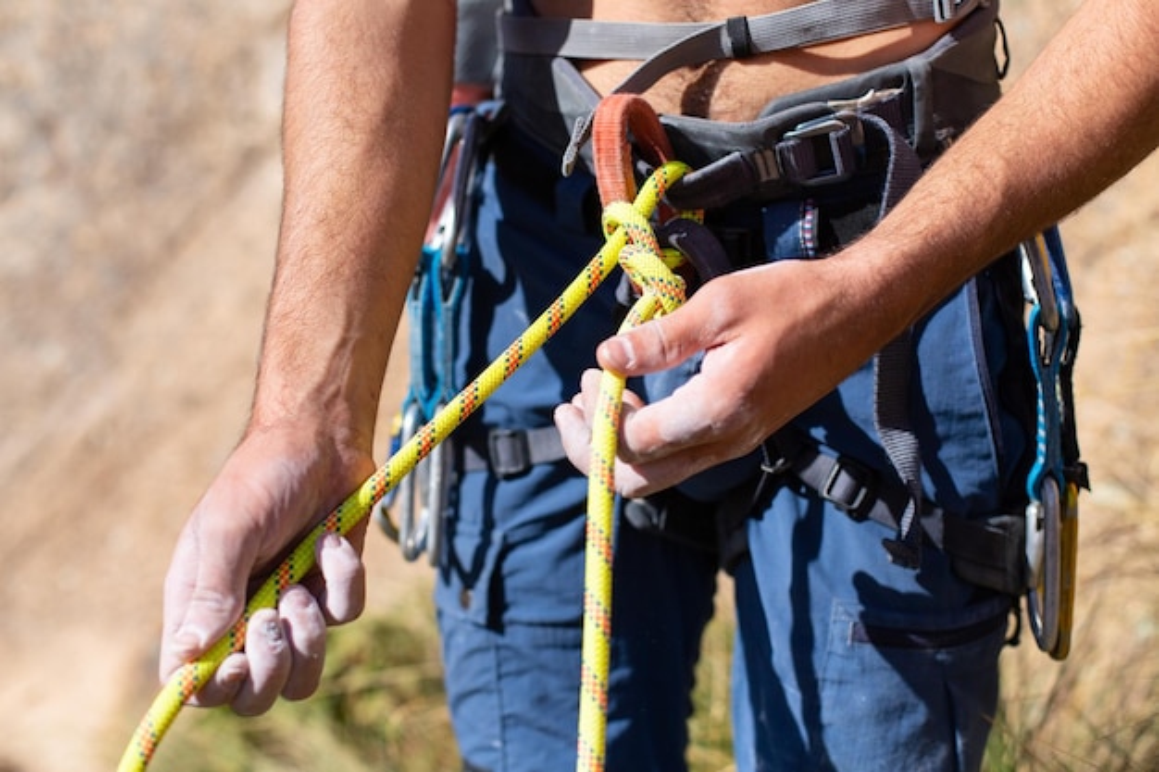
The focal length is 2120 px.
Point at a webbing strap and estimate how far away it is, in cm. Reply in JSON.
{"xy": [897, 371], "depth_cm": 119.4}
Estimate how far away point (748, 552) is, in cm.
131.1
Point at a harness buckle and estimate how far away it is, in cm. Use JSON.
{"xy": [821, 150], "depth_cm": 119.6}
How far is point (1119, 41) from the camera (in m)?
1.086
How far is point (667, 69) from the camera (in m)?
1.223
